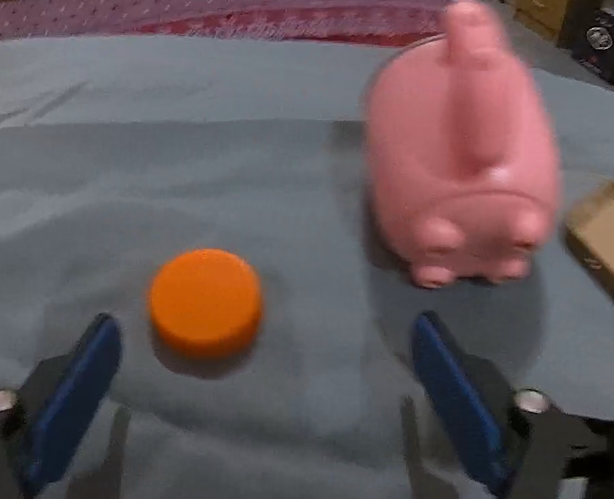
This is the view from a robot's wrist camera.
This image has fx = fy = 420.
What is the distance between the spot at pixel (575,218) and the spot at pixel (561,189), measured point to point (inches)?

0.9 in

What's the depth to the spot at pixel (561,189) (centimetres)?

19.5 cm

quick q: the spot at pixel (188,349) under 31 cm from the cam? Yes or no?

yes

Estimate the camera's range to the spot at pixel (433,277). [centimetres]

14.8 cm

